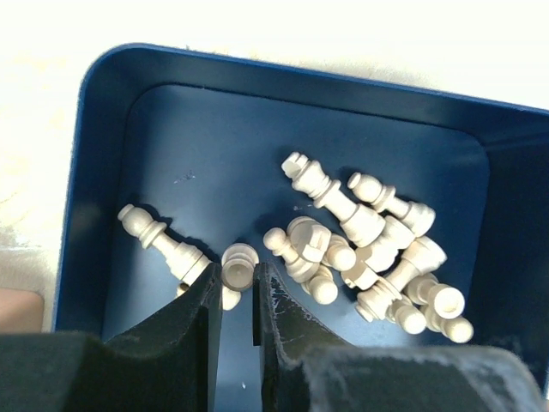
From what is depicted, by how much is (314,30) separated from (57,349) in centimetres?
18.4

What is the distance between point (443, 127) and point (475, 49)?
0.04 m

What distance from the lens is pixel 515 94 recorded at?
192 millimetres

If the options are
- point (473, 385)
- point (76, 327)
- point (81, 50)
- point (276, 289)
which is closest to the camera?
point (473, 385)

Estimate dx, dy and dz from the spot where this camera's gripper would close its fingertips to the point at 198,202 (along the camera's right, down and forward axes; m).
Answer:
(-0.025, -0.028, 0.032)

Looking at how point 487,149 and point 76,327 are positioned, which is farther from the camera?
point 487,149

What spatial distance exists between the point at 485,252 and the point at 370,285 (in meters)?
0.06

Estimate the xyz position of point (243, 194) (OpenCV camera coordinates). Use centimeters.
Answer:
(-1.6, -0.6, 18.1)

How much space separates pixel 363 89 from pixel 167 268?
0.12m

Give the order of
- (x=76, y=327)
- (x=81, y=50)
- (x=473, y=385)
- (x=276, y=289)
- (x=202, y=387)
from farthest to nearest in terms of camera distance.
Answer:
(x=81, y=50)
(x=76, y=327)
(x=276, y=289)
(x=202, y=387)
(x=473, y=385)

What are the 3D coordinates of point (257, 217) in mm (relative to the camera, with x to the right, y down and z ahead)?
(-8, 6, 183)

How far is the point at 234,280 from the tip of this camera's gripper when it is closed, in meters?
0.005

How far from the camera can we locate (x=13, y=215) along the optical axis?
0.18 metres

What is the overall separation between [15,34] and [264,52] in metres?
0.12

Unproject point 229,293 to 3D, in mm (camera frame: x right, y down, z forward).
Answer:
(-21, 41, 171)

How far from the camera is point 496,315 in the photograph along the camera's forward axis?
17.0 centimetres

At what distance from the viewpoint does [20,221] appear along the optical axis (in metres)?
0.18

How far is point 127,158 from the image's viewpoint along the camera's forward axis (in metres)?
0.17

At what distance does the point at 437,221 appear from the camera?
7.43 inches

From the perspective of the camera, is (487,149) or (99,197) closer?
(99,197)

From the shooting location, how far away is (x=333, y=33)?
183mm

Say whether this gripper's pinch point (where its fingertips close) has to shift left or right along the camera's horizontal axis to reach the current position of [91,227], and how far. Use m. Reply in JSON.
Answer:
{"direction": "left", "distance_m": 0.060}

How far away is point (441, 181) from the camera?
0.617 ft

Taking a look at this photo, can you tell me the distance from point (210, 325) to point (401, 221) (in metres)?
0.12

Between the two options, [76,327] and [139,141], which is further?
[139,141]

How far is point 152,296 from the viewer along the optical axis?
7.10 inches

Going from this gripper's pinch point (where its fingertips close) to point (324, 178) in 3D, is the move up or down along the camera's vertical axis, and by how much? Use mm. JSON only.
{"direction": "up", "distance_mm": 39}
